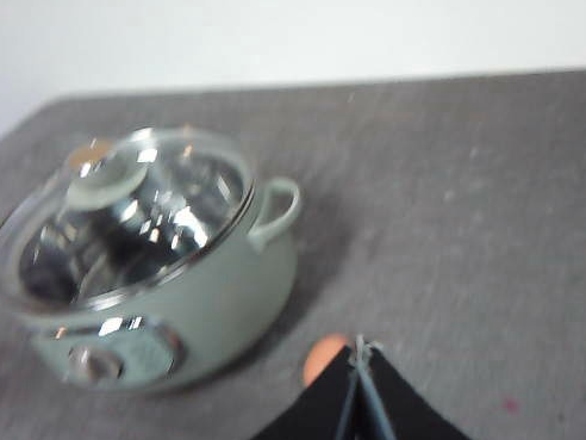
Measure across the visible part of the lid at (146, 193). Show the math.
True size ≈ 21.5 cm
Opposite edges: (14, 300), (219, 136)
Apparent size = √((219 - 14)² + (300 - 136)²) = 263 px
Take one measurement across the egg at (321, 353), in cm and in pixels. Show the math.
True size ≈ 4.6 cm
Opposite edges: (302, 373), (342, 334)
Apparent size = √((342 - 302)² + (373 - 334)²) = 56 px
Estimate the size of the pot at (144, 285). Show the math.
True size ≈ 22.9 cm
Opposite edges: (45, 362), (247, 165)
Apparent size = √((247 - 45)² + (362 - 165)²) = 282 px
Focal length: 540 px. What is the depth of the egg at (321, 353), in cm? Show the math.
Distance from the camera = focal length · true size / apparent size = 540 · 4.6 / 56 = 44.4 cm
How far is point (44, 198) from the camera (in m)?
0.503
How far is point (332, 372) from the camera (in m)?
0.112
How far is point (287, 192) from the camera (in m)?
0.477
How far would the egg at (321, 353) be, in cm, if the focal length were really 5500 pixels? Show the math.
Distance from the camera = focal length · true size / apparent size = 5500 · 4.6 / 56 = 451.8 cm
